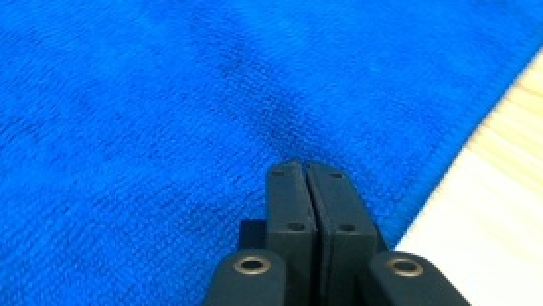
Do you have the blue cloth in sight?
Yes.

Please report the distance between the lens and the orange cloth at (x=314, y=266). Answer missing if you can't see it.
missing

